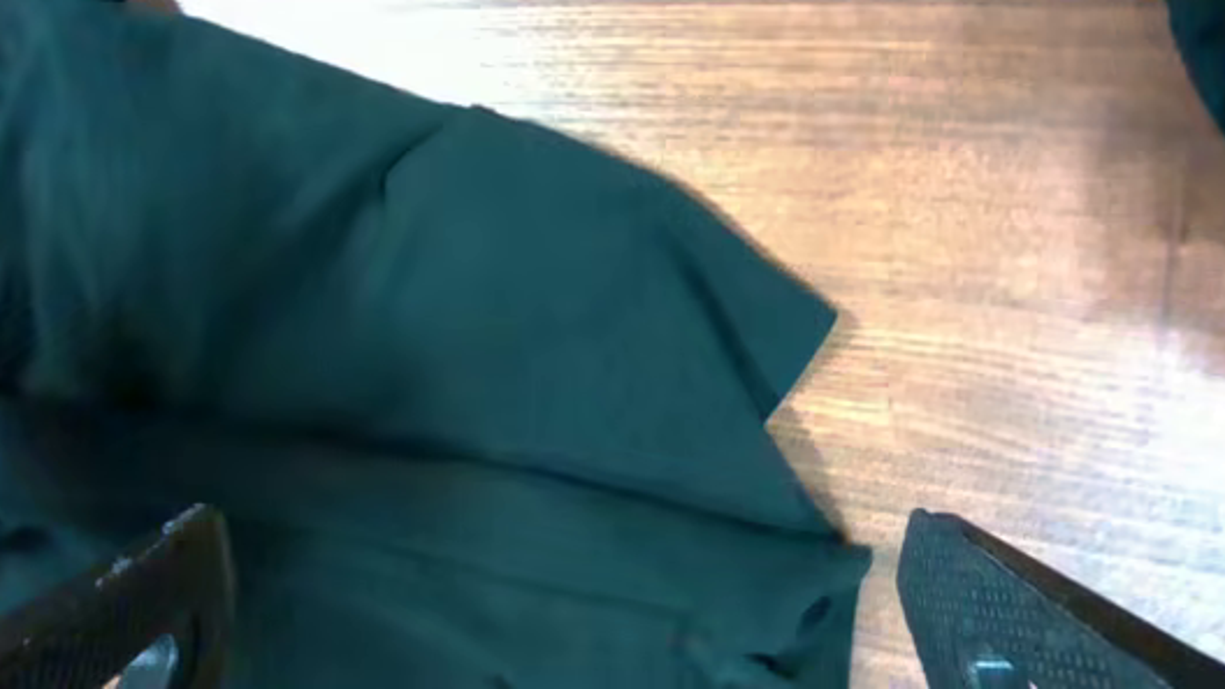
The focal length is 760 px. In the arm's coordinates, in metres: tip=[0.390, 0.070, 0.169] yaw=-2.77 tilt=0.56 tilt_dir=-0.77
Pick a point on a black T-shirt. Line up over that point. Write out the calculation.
Black T-shirt: pixel (270, 291)
Where the gripper would land: (712, 407)
Error right in the image ≈ -0.186 m
Error up in the image ≈ 0.041 m
Image right, in the arm's axes = (cos(yaw), sin(yaw)) = (cos(-2.77), sin(-2.77)) = (-0.932, -0.363)
Image up, in the arm's axes = (-sin(yaw), cos(yaw)) = (0.363, -0.932)
Move = error right × image right + error up × image up = -0.186 × (-0.932, -0.363) + 0.041 × (0.363, -0.932) = (0.188, 0.029) m
Goal = tip + move = (0.390, 0.070) + (0.188, 0.029) = (0.578, 0.099) m
Distance to move = √(0.188² + 0.029²) = 0.190 m
Lined up before the move (within 0.02 m)? 0.190 ≥ 0.02, so no
